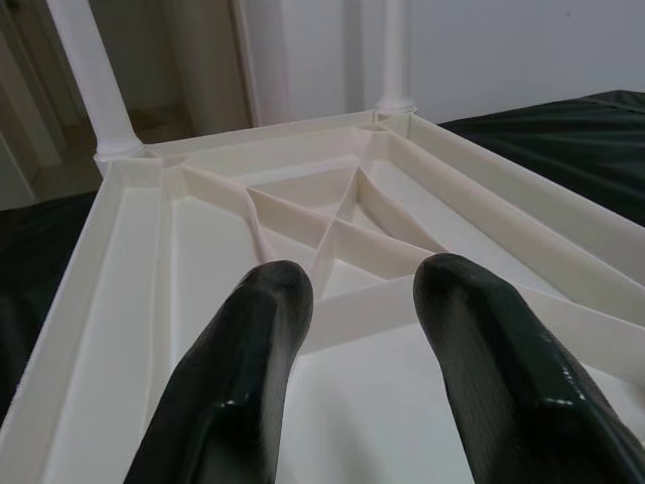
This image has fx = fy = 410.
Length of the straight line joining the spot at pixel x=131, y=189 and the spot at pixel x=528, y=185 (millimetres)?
~333 mm

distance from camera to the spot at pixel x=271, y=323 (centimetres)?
~7.0 cm

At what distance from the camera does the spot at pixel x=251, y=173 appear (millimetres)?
~395 mm

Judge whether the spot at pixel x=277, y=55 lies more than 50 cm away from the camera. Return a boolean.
true

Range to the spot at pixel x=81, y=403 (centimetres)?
~17.9 cm

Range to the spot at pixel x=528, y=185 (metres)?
~0.305 m

